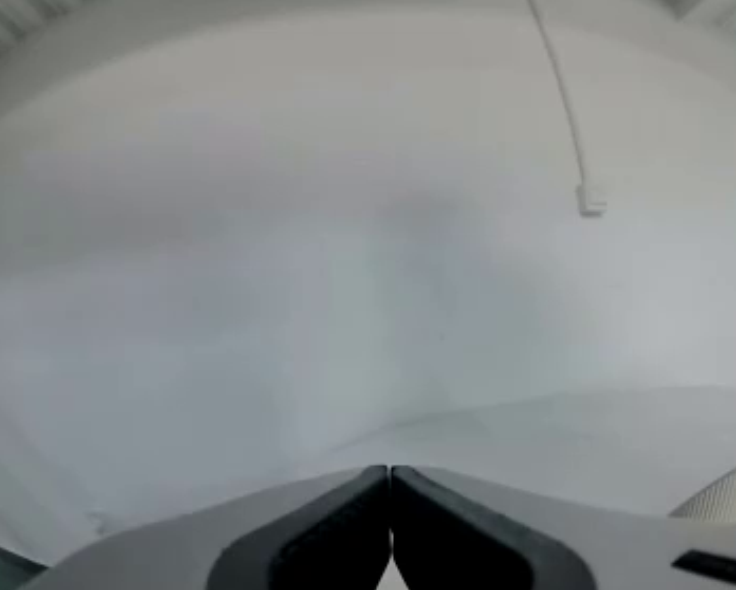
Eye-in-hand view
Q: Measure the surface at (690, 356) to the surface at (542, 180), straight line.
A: Around 75.0 cm, point to point.
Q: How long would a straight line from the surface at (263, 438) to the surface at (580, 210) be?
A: That's roughly 103.5 cm.
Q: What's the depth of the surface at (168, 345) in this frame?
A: Its depth is about 76.4 cm.
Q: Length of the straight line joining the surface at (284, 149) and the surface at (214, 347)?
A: 53.6 cm or so.
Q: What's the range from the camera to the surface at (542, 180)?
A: Somewhere near 76.3 cm.
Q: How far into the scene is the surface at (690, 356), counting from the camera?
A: Roughly 72.1 cm.
